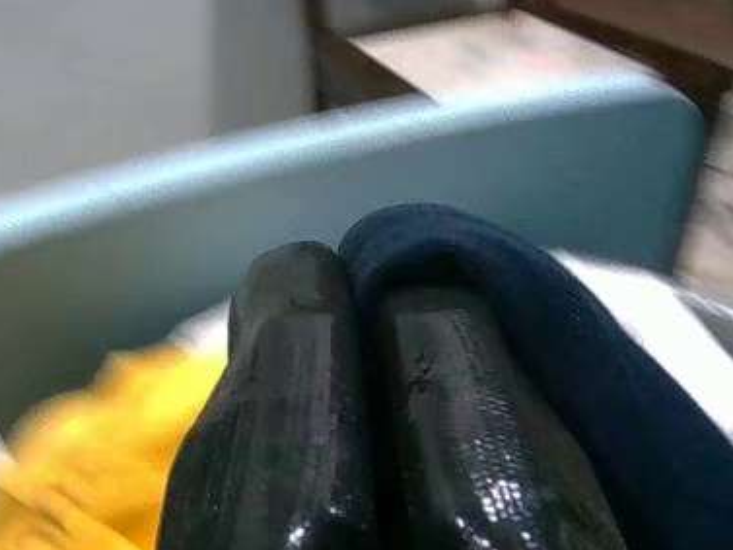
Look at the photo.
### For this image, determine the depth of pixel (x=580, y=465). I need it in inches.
3 inches.

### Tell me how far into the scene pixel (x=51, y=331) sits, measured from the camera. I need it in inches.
13 inches.

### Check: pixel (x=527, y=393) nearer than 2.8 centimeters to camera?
No.

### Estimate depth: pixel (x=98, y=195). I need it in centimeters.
32 centimeters.

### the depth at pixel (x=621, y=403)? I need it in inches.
3 inches.

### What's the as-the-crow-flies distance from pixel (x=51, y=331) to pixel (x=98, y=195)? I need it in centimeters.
6 centimeters.

